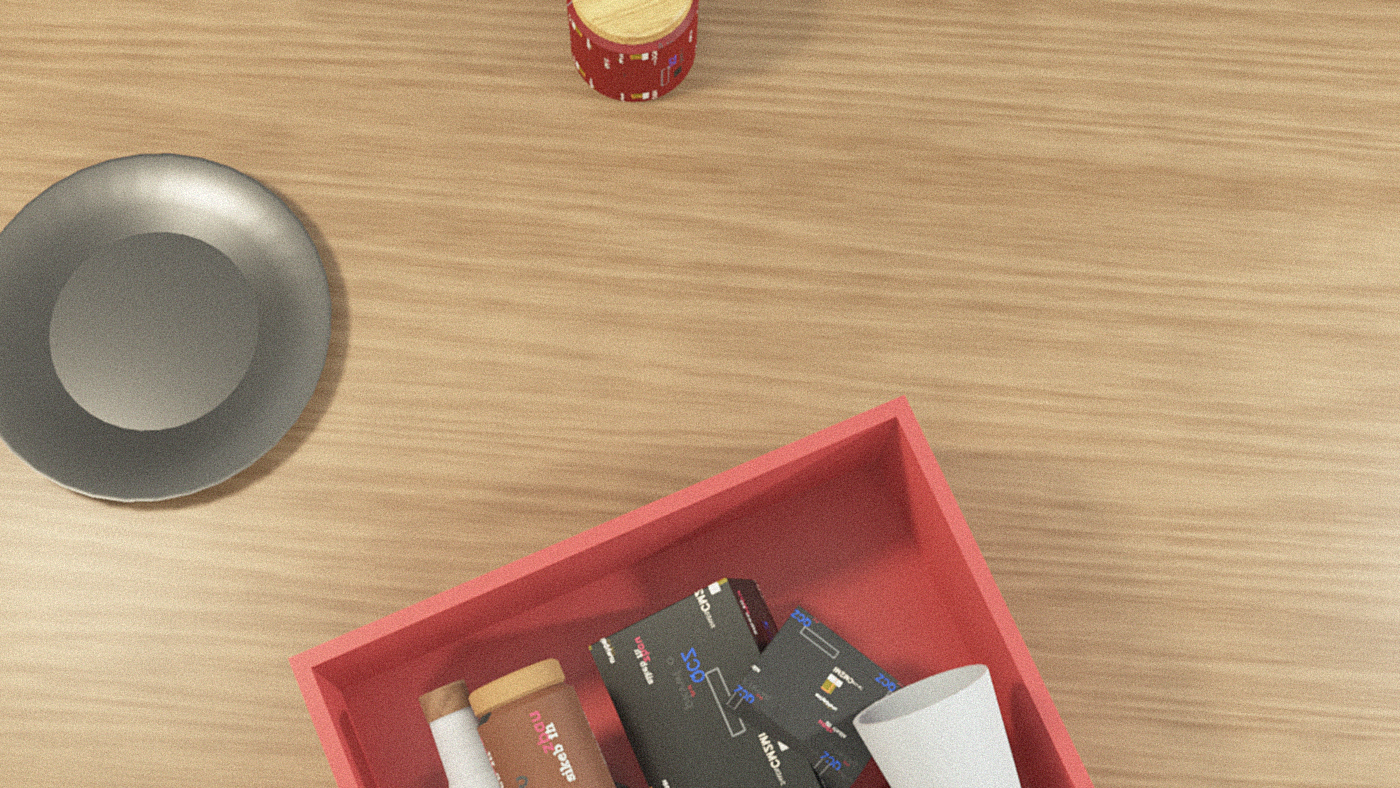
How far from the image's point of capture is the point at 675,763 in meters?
1.224

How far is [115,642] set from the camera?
1.305 m

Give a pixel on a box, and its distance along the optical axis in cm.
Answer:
[813, 696], 120.4 cm

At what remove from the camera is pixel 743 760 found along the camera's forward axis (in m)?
1.211

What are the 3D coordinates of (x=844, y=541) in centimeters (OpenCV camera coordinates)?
(9.5, 9.7, 132.9)

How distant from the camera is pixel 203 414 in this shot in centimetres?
134.1

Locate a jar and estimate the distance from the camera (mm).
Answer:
(538, 731), 1167 mm

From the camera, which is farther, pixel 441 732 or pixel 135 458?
pixel 135 458

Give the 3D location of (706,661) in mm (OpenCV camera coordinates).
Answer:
(4, 162, 1224)

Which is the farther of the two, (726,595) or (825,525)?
(825,525)

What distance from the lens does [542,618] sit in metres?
1.312

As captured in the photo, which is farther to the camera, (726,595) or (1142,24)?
(1142,24)

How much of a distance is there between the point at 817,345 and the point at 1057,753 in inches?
13.03

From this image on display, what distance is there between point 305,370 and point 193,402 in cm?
7.9

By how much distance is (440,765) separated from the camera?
50.63 inches

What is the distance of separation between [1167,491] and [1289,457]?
0.087 meters

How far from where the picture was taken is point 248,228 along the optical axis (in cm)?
136.8

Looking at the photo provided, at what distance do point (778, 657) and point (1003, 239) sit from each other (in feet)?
1.171

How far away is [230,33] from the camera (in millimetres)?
1417
